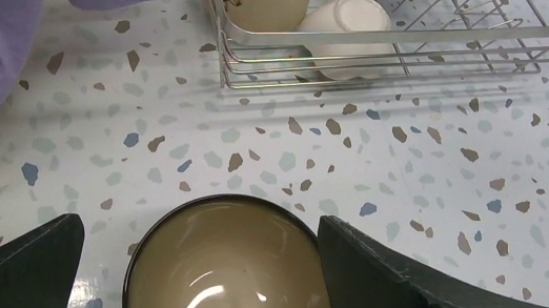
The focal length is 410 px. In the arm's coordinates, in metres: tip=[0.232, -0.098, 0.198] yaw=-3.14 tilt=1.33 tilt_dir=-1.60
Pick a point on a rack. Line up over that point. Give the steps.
Rack: pixel (475, 35)
Going straight down, the gripper lands at: (181, 293)
Gap right in the image ≈ 0.238 m
Gap up in the image ≈ 0.208 m
Image right, in the arm's axes = (cos(yaw), sin(yaw)) = (cos(-3.14), sin(-3.14)) = (-1.000, -0.002)
Image up, in the arm's axes = (-sin(yaw), cos(yaw)) = (0.002, -1.000)
Move = gap right × image right + gap up × image up = 0.238 × (-1.000, -0.002) + 0.208 × (0.002, -1.000) = (-0.238, -0.208) m
Target = tip + move = (0.232, -0.098) + (-0.238, -0.208) = (-0.006, -0.306) m
Distance to move = √((-0.238)² + (-0.208)²) = 0.316 m
Lined up before moving (within 0.02 m)? 0.316 ≥ 0.02, so no
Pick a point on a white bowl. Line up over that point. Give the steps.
White bowl: pixel (347, 13)
Going straight down, the gripper lands at: (181, 293)
Gap right in the image ≈ 0.145 m
Gap up in the image ≈ 0.258 m
Image right, in the arm's axes = (cos(yaw), sin(yaw)) = (cos(-3.14), sin(-3.14)) = (-1.000, -0.002)
Image up, in the arm's axes = (-sin(yaw), cos(yaw)) = (0.002, -1.000)
Move = gap right × image right + gap up × image up = 0.145 × (-1.000, -0.002) + 0.258 × (0.002, -1.000) = (-0.144, -0.258) m
Target = tip + move = (0.232, -0.098) + (-0.144, -0.258) = (0.088, -0.356) m
Distance to move = √((-0.144)² + (-0.258)²) = 0.295 m
Lined up before moving (within 0.02 m)? 0.295 ≥ 0.02, so no
